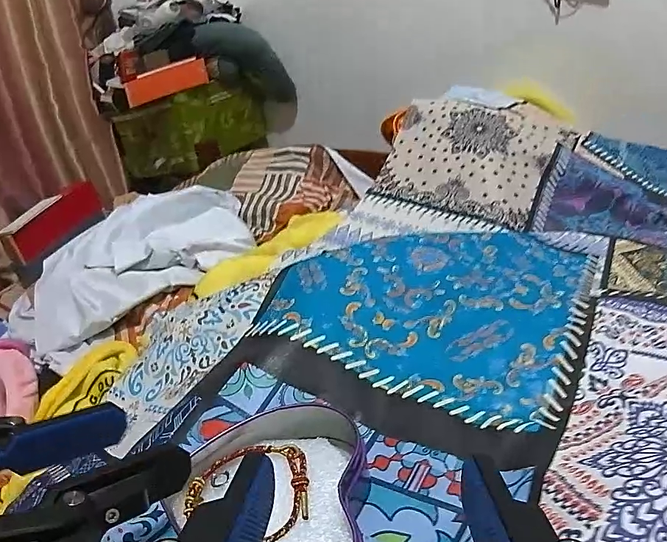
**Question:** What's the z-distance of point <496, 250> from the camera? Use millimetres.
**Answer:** approximately 393 mm

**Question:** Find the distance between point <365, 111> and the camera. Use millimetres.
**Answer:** approximately 1621 mm

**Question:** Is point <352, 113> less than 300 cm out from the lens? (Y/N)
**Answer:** Y

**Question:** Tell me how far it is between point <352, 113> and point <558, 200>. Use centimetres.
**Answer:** approximately 121.9 cm

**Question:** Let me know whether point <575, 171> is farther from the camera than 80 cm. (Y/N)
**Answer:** N

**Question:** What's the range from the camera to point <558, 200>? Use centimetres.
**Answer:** approximately 56.3 cm

